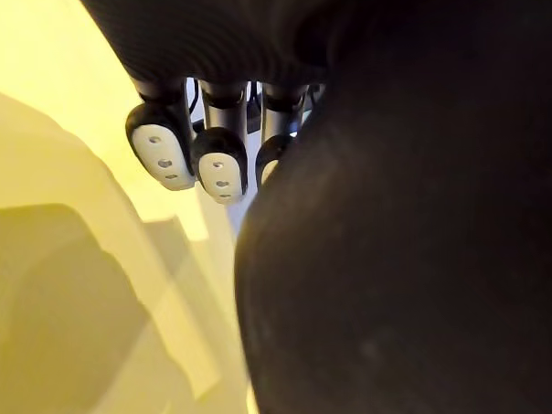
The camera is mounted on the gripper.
Estimate, in the real 3D scene, the distance from point (313, 389) to point (5, 133). [mm]

121

Estimate, in the real 3D scene, the distance from point (169, 84) to point (148, 25). [mm]

24

Estimate, in the real 3D scene, the distance from point (228, 368) to point (196, 311). [mm]

42

